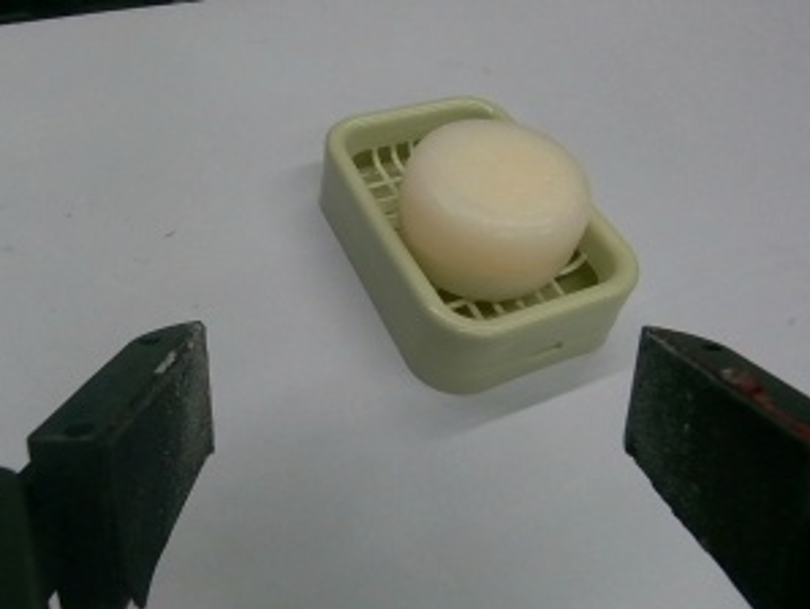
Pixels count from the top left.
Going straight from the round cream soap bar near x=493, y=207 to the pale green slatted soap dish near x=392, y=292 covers 1.8 inches.
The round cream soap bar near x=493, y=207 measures 2.5 inches across.
